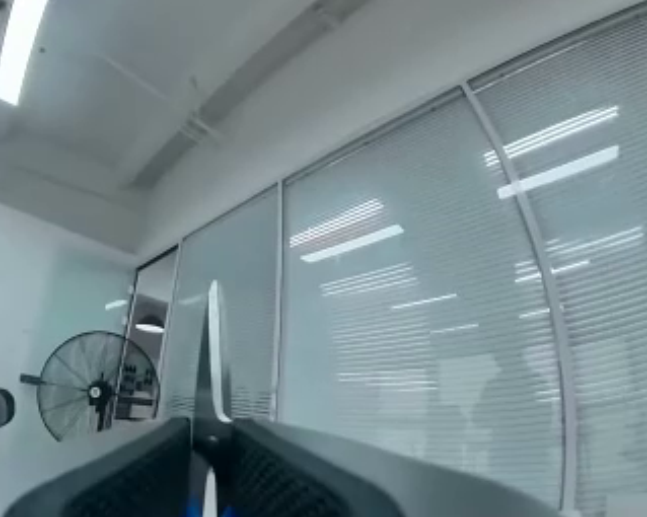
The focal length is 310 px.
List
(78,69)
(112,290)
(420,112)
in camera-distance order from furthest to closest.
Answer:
(112,290) → (78,69) → (420,112)

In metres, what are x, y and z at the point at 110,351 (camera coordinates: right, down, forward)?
(-1.185, 0.551, 1.402)

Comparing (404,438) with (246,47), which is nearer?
(404,438)

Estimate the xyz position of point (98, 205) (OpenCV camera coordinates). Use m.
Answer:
(-2.141, -0.558, 2.398)

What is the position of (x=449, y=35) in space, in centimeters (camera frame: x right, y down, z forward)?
(66.9, -103.7, 133.3)

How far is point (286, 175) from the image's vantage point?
1.66 m

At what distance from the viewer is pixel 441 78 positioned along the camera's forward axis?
1.30 m

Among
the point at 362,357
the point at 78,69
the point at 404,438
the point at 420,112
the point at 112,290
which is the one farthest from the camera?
the point at 112,290

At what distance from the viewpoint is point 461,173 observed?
1.16 metres

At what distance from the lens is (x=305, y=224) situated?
1.53 metres

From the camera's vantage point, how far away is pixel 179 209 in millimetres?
2310

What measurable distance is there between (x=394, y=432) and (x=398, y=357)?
25.0cm

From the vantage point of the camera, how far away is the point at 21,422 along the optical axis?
1350mm

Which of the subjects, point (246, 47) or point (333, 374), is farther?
point (246, 47)

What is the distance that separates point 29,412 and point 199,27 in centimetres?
315.9

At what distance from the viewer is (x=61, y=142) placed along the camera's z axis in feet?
7.01

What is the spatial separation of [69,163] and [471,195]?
10.613ft

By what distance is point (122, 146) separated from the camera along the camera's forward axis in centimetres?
242.3

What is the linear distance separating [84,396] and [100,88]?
2358 millimetres

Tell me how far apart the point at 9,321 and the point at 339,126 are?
272.3 cm

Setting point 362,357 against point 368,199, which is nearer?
point 362,357

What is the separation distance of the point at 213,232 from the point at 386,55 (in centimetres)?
146.7

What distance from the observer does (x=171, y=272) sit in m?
2.30
